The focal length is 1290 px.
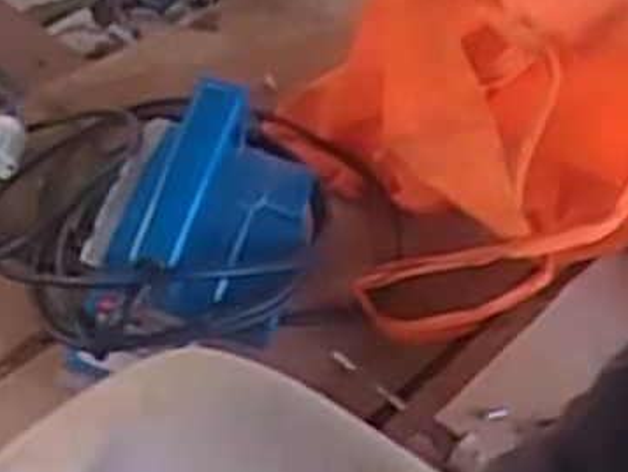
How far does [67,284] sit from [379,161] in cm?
36.6

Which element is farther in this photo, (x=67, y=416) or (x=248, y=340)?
(x=248, y=340)

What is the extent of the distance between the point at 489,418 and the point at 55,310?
290mm

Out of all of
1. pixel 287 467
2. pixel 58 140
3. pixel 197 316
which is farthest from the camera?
pixel 58 140

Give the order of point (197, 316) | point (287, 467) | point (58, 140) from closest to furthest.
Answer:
point (287, 467), point (197, 316), point (58, 140)

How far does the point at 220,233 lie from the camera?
87.1 centimetres

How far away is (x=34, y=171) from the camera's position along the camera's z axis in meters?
0.97

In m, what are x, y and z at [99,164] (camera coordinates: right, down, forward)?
(-0.172, -0.057, 1.030)

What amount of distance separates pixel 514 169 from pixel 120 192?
29.5 centimetres

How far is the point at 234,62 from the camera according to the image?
121.6 cm

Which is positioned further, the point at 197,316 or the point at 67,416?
the point at 197,316

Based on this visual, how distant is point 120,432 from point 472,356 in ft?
1.58

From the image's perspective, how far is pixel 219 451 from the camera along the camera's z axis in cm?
47.7

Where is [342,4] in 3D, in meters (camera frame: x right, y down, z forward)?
(0.030, -0.243, 1.355)

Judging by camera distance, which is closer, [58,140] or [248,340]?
[248,340]

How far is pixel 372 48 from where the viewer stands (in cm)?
112.7

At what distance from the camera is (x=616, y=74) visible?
3.363 ft

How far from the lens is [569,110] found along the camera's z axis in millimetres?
1039

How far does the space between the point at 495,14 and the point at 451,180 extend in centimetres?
12.4

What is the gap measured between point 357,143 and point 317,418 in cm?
61.6

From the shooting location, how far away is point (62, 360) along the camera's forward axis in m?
0.83

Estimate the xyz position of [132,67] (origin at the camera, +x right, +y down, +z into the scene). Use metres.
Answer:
(-0.160, -0.149, 1.135)

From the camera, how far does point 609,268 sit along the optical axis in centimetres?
100.8
